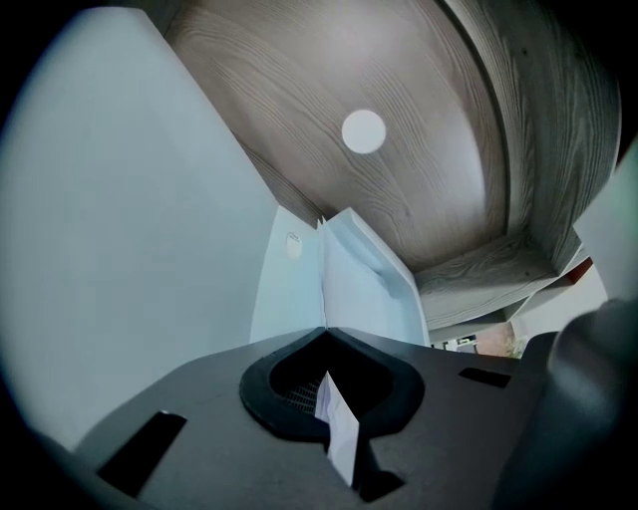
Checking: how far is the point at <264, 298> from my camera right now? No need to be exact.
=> 11 centimeters
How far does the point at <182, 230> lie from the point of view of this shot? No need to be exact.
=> 6 centimeters
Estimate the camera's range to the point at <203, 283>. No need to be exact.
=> 7 centimeters
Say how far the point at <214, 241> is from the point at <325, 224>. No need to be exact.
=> 13 centimeters
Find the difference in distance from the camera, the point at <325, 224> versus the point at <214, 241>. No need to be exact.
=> 10 centimeters
